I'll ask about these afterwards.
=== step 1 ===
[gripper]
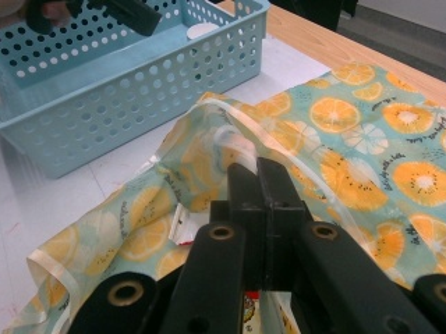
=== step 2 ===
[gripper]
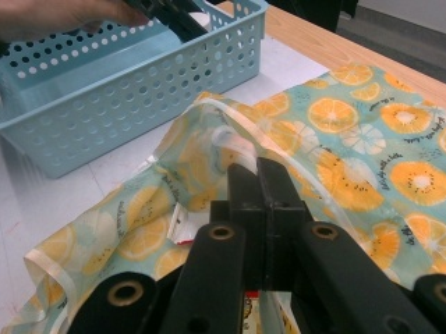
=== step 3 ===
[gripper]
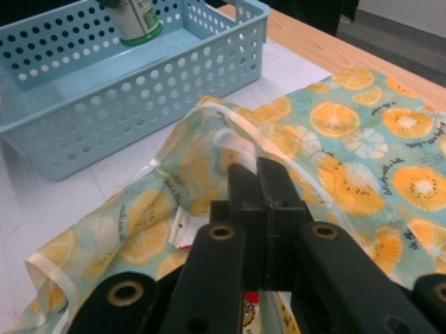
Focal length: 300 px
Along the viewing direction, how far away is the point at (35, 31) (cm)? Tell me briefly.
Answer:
About 38.4cm.
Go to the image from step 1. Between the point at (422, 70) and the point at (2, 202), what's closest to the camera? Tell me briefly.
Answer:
The point at (2, 202), I think.
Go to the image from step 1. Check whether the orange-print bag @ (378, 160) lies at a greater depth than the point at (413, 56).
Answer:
nope
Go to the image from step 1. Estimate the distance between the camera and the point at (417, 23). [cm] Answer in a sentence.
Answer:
The camera is 148.9cm from the point at (417, 23).
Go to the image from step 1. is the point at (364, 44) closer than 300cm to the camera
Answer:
yep
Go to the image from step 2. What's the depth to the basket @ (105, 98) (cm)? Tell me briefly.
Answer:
About 27.7cm.
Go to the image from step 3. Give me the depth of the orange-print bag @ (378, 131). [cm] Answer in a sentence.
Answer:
Its depth is about 29.7cm.
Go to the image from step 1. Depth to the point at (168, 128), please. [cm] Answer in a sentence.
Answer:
I'd say 33.6cm.
